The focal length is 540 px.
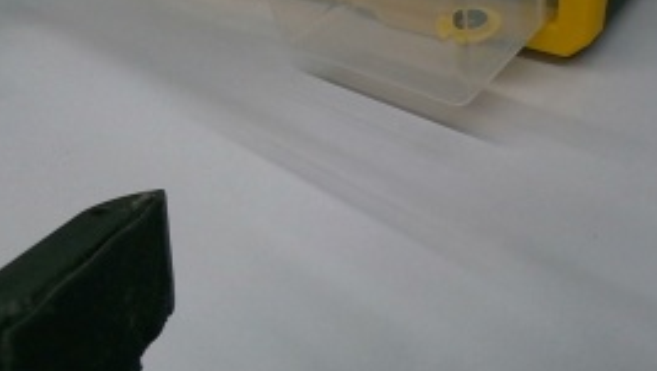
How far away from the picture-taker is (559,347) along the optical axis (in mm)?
162

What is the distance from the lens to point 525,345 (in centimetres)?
16.5

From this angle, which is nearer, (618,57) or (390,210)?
(390,210)

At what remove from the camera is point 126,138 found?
0.293 metres

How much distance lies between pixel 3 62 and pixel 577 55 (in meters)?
0.380

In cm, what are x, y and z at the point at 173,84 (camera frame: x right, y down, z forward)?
(-9.1, -6.0, 32.3)

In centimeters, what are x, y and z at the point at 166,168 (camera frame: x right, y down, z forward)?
(-7.9, -0.9, 26.9)

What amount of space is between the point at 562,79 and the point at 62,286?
243 millimetres

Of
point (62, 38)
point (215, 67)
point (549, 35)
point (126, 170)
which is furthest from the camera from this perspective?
point (62, 38)

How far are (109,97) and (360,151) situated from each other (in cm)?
17.1

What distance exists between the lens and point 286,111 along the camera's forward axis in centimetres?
28.0

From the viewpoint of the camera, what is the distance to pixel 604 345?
15.9 centimetres

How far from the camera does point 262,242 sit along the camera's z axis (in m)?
0.221

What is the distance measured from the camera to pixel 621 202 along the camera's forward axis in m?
0.193

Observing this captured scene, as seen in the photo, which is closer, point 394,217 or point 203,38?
point 394,217

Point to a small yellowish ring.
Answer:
[466,23]

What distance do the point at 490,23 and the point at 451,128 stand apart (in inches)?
2.13

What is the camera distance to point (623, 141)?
0.702 ft
